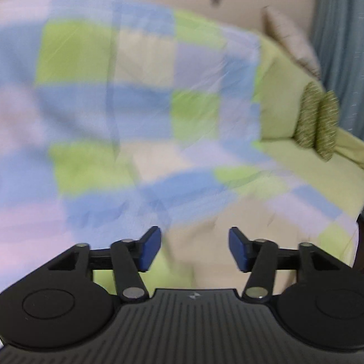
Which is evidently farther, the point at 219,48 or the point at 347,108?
the point at 347,108

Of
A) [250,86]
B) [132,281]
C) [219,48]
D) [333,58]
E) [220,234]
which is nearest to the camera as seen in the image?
[132,281]

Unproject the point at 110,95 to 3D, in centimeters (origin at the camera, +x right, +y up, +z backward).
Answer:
(-16.8, 19.8, -44.1)

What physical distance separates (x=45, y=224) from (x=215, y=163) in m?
0.396

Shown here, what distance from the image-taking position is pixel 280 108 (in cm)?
83.1

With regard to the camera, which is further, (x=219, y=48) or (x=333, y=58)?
(x=333, y=58)

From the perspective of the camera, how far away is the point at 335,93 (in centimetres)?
117.5

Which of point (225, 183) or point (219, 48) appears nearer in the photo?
point (225, 183)

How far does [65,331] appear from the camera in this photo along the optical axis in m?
0.041

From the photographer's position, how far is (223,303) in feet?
0.181

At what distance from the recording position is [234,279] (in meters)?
0.255

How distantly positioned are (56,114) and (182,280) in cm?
39.7

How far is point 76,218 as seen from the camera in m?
0.303

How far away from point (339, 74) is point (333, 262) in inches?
67.72

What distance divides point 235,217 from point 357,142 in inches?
47.05

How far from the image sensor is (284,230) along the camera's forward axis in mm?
355

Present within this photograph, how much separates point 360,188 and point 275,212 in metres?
0.719

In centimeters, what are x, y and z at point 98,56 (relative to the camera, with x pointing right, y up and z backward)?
(-19.1, 27.9, -38.6)

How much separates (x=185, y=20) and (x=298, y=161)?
2.213ft

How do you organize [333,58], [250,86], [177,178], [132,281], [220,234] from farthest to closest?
[333,58] → [250,86] → [177,178] → [220,234] → [132,281]

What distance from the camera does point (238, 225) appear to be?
349 mm

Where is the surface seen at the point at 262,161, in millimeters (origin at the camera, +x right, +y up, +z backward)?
(234, 60, -588)

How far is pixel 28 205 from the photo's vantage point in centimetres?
29.6
